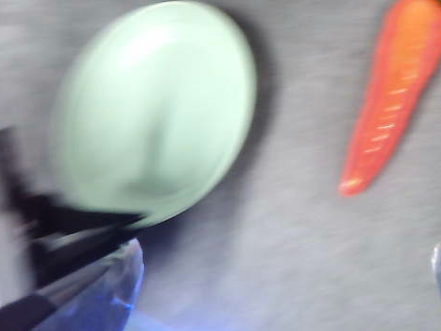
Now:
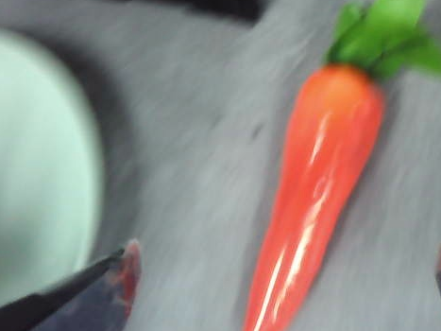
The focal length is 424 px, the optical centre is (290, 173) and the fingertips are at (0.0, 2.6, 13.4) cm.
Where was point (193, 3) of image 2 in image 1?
out of view
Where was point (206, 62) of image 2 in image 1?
[322, 12]
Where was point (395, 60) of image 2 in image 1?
out of view
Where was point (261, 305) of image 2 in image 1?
[358, 156]
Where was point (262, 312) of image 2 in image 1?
[359, 160]
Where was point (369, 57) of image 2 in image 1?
out of view
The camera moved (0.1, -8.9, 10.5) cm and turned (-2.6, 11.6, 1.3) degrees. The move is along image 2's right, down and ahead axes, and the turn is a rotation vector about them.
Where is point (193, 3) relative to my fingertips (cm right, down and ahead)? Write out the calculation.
Match in image 1: out of view, so can't triangulate
Depth by eye ≈ 24.4 cm
Right of the camera = (x - centre x) × depth / focal length = (193 - 290) × 24.4 / 424 = -5.6 cm
Down from the camera = (y - centre y) × depth / focal length = (3 - 173) × 24.4 / 424 = -9.8 cm
Offset = (right, down, depth) - fingertips = (-5.6, -9.8, 24.4) - (0.0, 2.6, 13.4) = (-5.6, -12.4, 11.0) cm
Between the fingers? no
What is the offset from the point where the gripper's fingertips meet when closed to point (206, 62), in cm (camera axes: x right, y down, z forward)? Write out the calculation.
Match in image 1: (322, 12)
Lens distortion: small
Corrected for the turn = (322, 12) rotated by (2.6, -11.6, -1.3) degrees = (232, -11)
Shift in y = -11 - 62 = -73 px
Pixels from centre = -11 - 173 = -184 px
Depth = (focal length × move down - pixels from centre × move ahead) / shift = (424 × (-8.9) - (-184) × 10.5) / (-73) = (-3773.6 - (-1932)) / (-73) = -1841.6 / (-73) = 25.2 cm
Right of the camera = (x - centre x) × depth / focal length = (206 - 290) × 25.2 / 424 = -5.0 cm
Down from the camera = (y - centre y) × depth / focal length = (62 - 173) × 25.2 / 424 = -6.6 cm
Offset = (right, down, depth) - fingertips = (-5.0, -6.6, 25.2) - (0.0, 2.6, 13.4) = (-5.0, -9.2, 11.8) cm
Between the fingers? no
